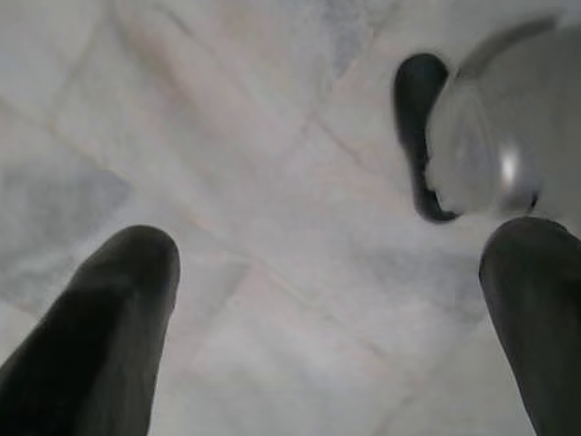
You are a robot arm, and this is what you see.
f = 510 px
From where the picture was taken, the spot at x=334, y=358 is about 0.648 m away.
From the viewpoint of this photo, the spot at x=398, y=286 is 0.620 m away.
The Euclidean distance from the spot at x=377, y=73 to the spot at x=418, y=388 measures 0.387 m.
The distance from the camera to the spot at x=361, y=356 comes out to 0.644 m.
